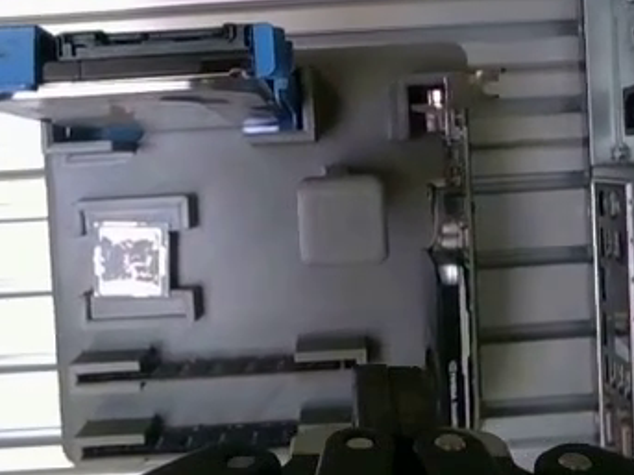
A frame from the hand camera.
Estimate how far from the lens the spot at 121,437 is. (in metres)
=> 0.367
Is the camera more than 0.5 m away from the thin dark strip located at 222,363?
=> no
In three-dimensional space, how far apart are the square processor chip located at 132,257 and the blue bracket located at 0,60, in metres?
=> 0.162
